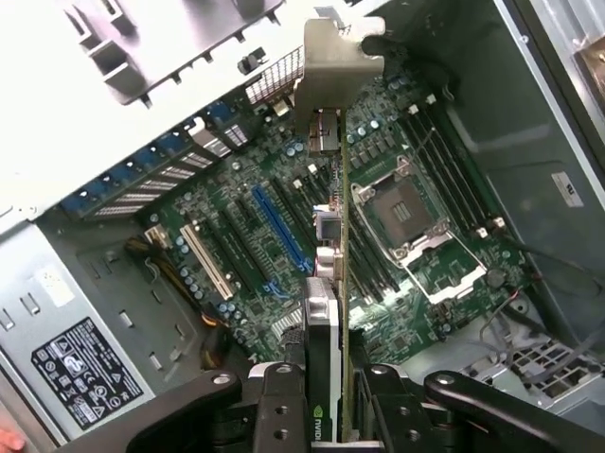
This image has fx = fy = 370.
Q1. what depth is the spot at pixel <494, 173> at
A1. 37.0 cm

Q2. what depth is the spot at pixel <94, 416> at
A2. 24.8 cm

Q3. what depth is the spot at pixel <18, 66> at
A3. 39.1 cm

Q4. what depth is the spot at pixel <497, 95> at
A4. 29.8 cm

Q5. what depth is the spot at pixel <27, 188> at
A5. 23.6 cm

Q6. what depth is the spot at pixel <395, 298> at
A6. 39.8 cm

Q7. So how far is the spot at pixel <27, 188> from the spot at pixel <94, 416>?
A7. 15.8 cm

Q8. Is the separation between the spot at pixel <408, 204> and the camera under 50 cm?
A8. Yes

